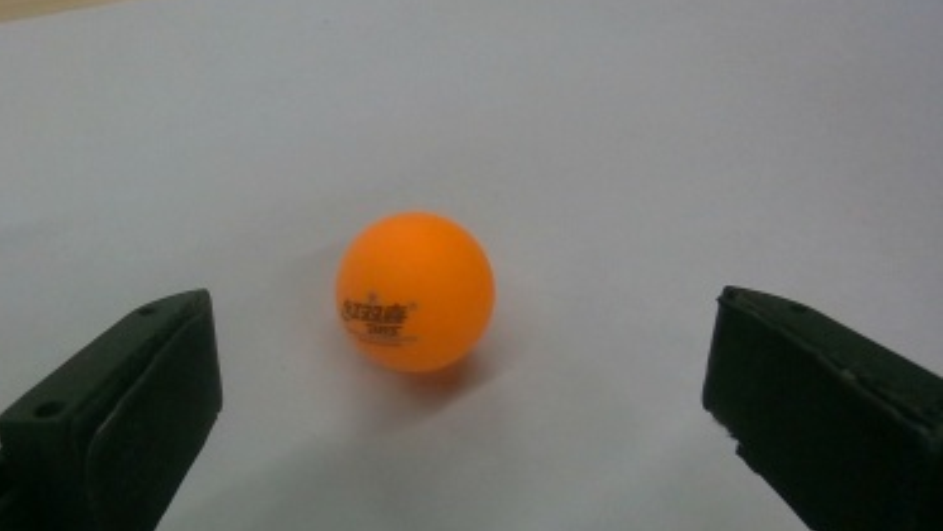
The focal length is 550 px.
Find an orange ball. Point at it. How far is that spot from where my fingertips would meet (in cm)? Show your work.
Where the fingertips would meet: pixel (454, 314), depth ≈ 11.4 cm
Orange ball: pixel (415, 289), depth ≈ 12.3 cm
Ahead = object depth − fingertip depth = 12.3 − 11.4 = 0.9 cm
Right of the fingertips ≈ -0.8 cm
Down from the fingertips ≈ -0.5 cm
Straight-line distance = √(ahead² + right² + down²) = √(0.9² + (-0.8)² + (-0.5)²) = 1.3 cm
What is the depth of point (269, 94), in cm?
21.3
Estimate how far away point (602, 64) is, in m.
0.243
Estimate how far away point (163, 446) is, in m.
0.074
